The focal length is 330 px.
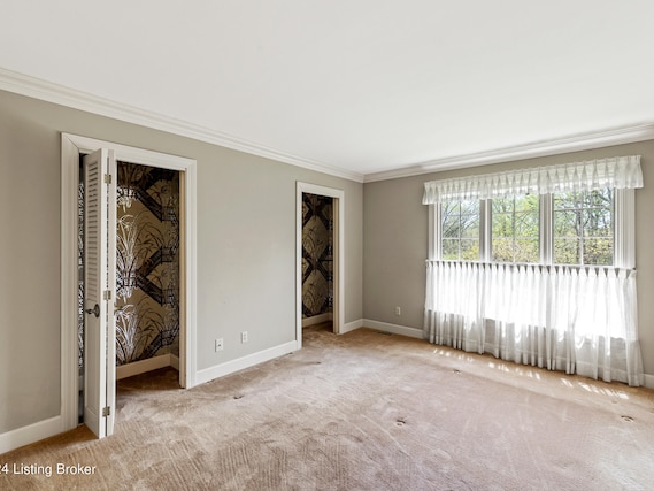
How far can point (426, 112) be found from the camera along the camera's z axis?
2.75 meters

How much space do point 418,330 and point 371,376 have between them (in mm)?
1616

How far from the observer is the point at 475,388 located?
10.4 feet

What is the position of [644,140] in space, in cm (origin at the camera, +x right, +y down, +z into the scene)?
(308, -101, 315)

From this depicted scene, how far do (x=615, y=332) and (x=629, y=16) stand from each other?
2999mm

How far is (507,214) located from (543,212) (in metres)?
0.38

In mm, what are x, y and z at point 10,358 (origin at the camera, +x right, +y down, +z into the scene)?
(-2127, 760, 2289)

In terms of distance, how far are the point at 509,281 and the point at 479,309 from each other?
0.52 metres

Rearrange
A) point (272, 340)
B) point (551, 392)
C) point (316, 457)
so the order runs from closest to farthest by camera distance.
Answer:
point (316, 457)
point (551, 392)
point (272, 340)

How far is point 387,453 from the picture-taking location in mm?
2203

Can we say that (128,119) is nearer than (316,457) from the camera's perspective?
No

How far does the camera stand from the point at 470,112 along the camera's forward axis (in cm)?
274

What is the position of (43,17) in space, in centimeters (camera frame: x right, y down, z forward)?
(-138, -111, 165)

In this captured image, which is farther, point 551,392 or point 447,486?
point 551,392

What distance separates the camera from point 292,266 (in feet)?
14.1

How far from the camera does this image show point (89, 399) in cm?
251

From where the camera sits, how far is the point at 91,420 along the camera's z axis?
248cm

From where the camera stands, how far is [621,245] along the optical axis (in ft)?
10.7

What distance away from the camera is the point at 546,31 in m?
1.69

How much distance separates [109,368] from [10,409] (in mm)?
621

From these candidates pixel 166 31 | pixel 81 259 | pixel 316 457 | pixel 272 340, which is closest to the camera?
pixel 166 31

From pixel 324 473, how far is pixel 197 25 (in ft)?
8.54

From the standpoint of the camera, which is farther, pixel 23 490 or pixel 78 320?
pixel 78 320
